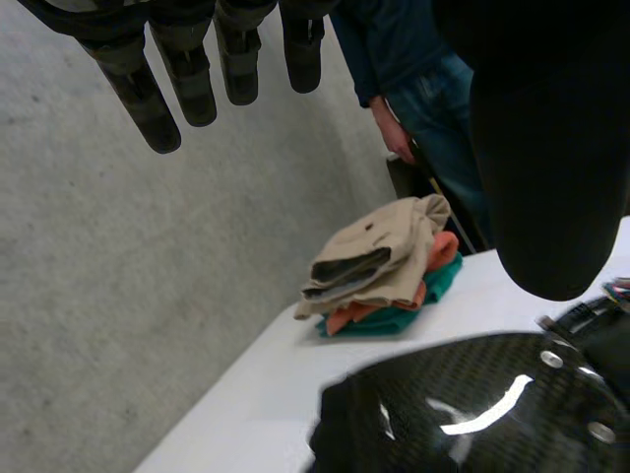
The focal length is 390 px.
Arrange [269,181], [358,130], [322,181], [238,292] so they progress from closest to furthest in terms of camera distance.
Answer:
[238,292] < [269,181] < [322,181] < [358,130]

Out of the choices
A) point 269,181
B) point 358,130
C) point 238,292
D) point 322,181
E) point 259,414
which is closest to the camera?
point 259,414

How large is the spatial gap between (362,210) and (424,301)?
84.2cm

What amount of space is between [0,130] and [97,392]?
43.0 cm

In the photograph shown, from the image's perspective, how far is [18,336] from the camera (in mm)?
535

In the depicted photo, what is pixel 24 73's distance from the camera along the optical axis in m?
0.64

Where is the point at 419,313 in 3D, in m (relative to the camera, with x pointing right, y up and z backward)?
(0.162, -0.115, -0.601)

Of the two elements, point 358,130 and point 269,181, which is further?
point 358,130

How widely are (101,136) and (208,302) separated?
0.38 metres

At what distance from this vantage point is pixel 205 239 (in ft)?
2.73

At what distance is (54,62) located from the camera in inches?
26.89

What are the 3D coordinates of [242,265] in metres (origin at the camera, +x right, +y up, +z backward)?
(-0.170, -0.060, -0.897)

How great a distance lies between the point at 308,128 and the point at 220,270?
0.65 meters

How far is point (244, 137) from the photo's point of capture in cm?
102.7

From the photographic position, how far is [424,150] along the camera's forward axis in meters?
1.25

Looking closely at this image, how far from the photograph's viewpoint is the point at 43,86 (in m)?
0.66

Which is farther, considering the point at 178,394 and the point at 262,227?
the point at 262,227

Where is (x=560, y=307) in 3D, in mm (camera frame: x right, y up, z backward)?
(290, -81, -454)

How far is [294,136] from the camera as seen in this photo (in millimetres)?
1210

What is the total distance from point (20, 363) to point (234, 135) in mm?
672

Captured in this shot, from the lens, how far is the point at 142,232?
2.373ft

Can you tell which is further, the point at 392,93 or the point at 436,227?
the point at 392,93

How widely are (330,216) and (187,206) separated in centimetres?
53.0
